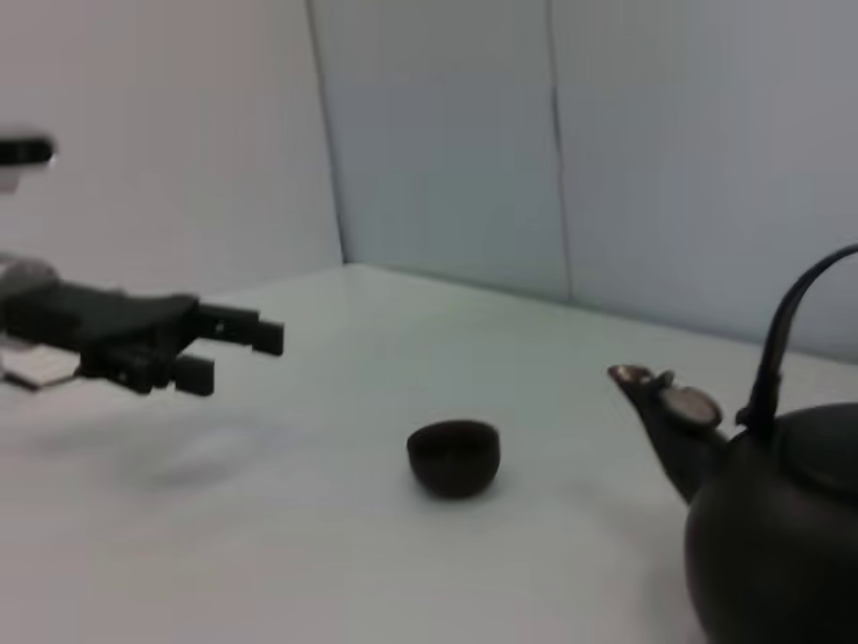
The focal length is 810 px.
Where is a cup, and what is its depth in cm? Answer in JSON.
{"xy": [452, 455], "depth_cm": 45.2}
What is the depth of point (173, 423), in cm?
59.0
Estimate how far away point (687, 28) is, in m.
0.606
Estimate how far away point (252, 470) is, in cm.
50.0
